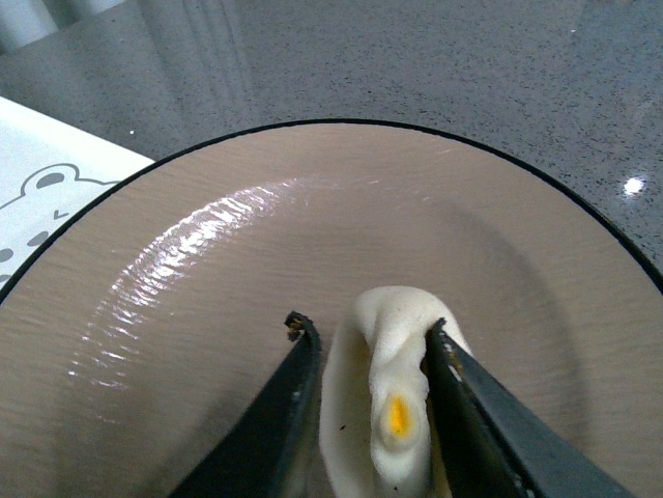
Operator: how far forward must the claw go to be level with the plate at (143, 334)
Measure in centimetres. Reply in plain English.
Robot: About 4.2 centimetres.
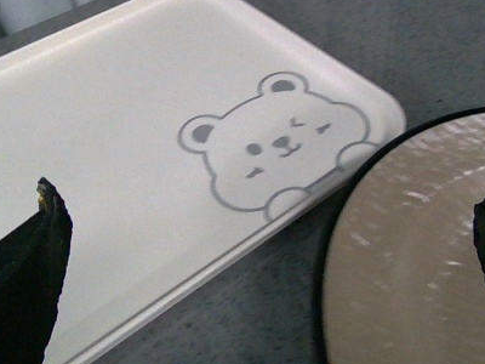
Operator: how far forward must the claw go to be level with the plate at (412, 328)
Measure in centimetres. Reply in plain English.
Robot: About 5.0 centimetres.
